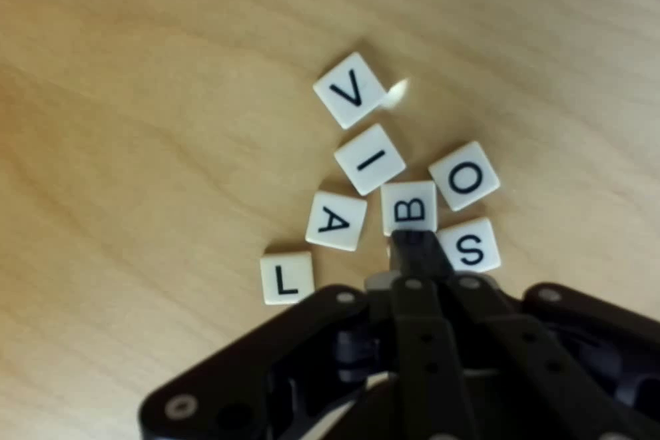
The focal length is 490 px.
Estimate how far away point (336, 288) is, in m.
0.122
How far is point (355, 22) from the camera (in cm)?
16.1
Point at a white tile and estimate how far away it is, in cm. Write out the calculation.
Pixel: (367, 158)
Endpoints: (347, 175), (393, 144)
Size in the image = sqrt((393 - 347)^2 + (175 - 144)^2) = 55 px
Actual size: about 1.9 cm
Distance = focal length * actual size / size in the image = 490 * 1.9 / 55 = 16.9 cm
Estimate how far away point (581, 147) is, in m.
0.168
